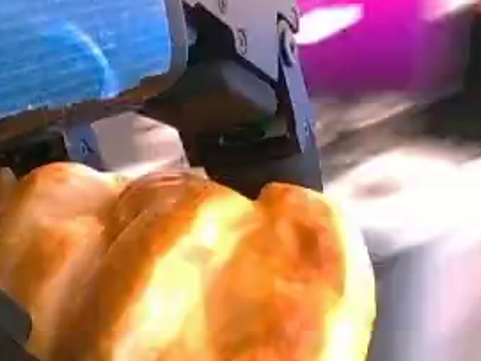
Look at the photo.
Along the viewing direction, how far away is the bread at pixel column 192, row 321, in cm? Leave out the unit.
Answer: 12.4
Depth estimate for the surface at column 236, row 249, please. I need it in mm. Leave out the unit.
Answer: 131
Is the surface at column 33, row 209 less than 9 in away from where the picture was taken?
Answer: yep
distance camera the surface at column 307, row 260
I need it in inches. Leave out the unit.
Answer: 5.0
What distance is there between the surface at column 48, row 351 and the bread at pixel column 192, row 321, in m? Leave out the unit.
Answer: 0.026
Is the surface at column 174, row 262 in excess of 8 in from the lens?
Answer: nope
